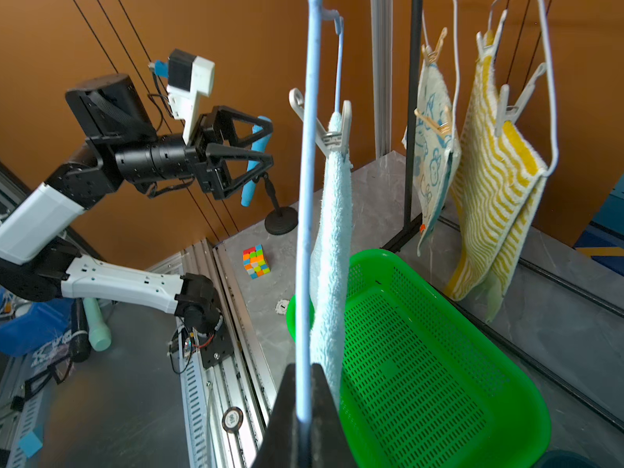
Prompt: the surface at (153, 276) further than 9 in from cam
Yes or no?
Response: yes

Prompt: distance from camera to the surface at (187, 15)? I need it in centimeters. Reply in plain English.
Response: The camera sees the surface at (187, 15) at a depth of 55.5 cm.

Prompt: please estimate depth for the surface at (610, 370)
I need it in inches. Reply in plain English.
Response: The surface at (610, 370) has a depth from the camera of 17.7 in.

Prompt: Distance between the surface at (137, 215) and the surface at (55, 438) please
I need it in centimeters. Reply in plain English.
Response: The Euclidean distance from the surface at (137, 215) to the surface at (55, 438) measures 49.7 cm.

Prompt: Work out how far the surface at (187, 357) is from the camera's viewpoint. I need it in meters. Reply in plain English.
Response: Seen from the camera, the surface at (187, 357) lies at a depth of 0.605 m.

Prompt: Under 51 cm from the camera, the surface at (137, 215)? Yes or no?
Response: no

